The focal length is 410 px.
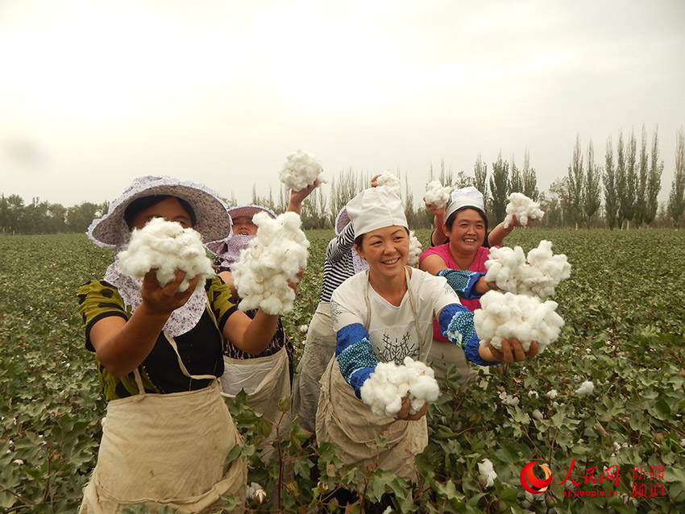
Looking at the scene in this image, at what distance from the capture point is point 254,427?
1.40 metres

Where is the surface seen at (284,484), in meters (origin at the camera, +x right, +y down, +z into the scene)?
(-0.21, 0.81, 1.48)

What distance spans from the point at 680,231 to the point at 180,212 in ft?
97.1

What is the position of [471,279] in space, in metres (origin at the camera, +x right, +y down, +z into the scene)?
(0.61, 0.10, 1.95)

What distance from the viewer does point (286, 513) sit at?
1393 millimetres

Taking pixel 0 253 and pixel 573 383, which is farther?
pixel 0 253

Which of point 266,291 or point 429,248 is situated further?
point 429,248

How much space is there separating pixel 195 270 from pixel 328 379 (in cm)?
124

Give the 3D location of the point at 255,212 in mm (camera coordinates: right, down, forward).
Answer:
(-595, -304, 2822)

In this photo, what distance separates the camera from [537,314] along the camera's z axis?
46.8 inches

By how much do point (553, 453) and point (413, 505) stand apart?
0.63m

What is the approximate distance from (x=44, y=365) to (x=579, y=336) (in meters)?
4.26

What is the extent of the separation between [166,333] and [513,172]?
41.3 meters

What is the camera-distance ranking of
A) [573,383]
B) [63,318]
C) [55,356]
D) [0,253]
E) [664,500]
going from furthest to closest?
[0,253], [63,318], [55,356], [573,383], [664,500]

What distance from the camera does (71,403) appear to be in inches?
99.6

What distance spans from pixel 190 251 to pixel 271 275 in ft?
0.97

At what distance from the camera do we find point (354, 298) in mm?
1757

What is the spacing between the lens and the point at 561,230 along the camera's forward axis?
31047 mm

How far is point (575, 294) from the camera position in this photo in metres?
5.21

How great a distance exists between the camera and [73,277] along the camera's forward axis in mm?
8414

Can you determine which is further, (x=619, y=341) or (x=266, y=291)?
(x=619, y=341)

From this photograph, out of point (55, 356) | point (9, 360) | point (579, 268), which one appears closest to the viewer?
point (9, 360)

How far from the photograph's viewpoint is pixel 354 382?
143 centimetres
